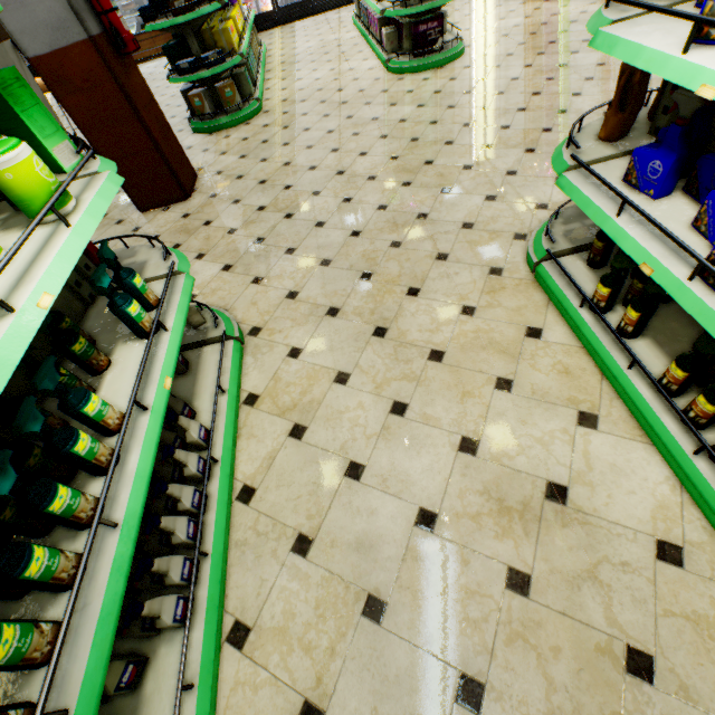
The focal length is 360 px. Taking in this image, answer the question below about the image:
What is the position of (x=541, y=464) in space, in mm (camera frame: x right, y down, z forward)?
(915, 531, 1780)

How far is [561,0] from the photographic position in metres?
6.35

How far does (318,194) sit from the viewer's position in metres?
3.87

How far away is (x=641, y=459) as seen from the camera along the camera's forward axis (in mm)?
1703

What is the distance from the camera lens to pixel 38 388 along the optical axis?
3.95ft

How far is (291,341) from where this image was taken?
2.63m

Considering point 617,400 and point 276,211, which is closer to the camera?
point 617,400

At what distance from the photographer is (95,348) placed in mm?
1674

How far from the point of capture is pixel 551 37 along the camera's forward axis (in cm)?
534

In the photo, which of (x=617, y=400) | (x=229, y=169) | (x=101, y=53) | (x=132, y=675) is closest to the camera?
(x=132, y=675)

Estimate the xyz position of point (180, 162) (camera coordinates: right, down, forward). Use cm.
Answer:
(-218, -240, 440)

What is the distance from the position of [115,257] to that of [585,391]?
256cm

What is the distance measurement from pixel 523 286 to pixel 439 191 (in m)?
1.49

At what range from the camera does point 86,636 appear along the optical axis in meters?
1.04

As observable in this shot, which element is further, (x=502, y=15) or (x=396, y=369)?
(x=502, y=15)

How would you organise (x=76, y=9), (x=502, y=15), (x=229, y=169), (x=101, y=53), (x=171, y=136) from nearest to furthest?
(x=76, y=9), (x=101, y=53), (x=171, y=136), (x=229, y=169), (x=502, y=15)

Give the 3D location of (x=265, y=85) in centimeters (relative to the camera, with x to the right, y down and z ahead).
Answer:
(-177, -521, 685)

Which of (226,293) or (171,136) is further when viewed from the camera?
(171,136)

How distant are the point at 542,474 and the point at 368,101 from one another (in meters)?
5.64

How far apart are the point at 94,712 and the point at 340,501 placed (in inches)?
43.9

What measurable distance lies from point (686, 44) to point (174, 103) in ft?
29.4

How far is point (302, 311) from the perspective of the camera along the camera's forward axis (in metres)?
2.81

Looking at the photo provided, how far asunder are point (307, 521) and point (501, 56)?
6744mm
